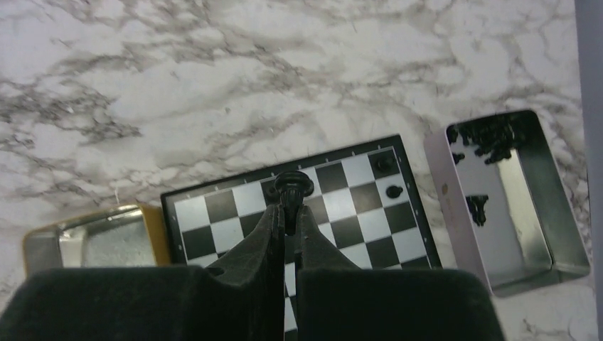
Give me the depth of pixel (x=451, y=266).
14.1 inches

Guess how far pixel (x=129, y=219) is from the lens.
13.5 inches

how far away is pixel (x=475, y=20) from the camera in this shot
16.3 inches

From where the camera sits, does pixel (x=45, y=191) lie nearer than pixel (x=434, y=21)?
yes

What distance is pixel (x=411, y=135) from the camera at?
15.0 inches

How far would I have to move to get from pixel (x=129, y=219) to pixel (x=475, y=20) in a straight line?
19.9 inches

I'd like to know the distance between pixel (x=557, y=203) and pixel (x=411, y=135).
7.0 inches

